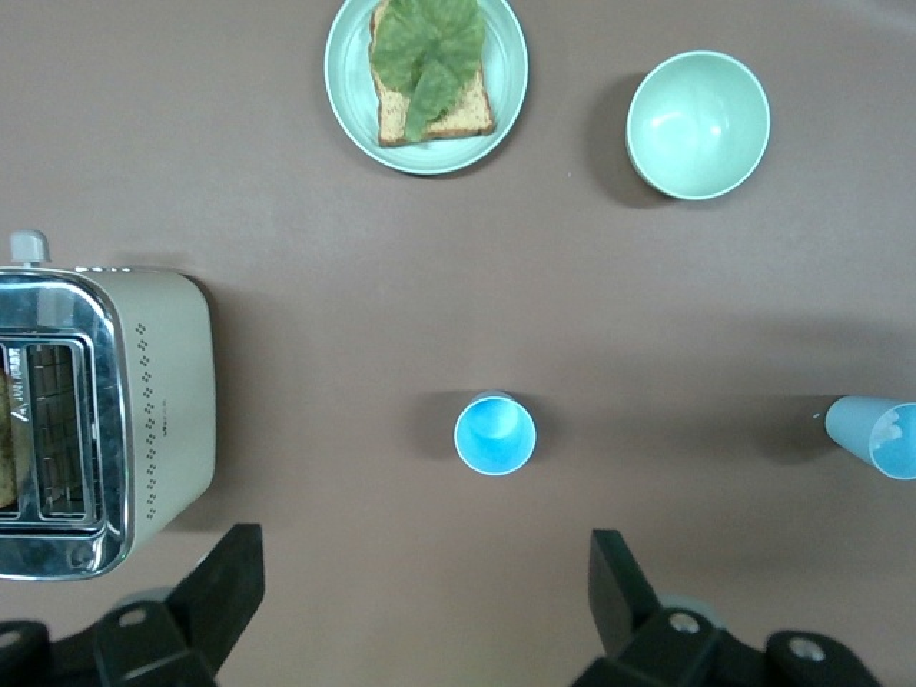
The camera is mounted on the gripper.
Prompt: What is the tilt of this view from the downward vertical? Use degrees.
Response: 7

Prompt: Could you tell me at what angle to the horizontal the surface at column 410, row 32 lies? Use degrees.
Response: 5

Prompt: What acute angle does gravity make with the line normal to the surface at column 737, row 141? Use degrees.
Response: 41

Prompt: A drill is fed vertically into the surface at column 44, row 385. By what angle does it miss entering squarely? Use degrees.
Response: 34

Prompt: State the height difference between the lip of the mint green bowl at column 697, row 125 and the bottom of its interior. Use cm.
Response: 3.3

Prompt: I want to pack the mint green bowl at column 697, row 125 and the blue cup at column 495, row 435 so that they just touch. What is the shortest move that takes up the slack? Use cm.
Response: 25.1

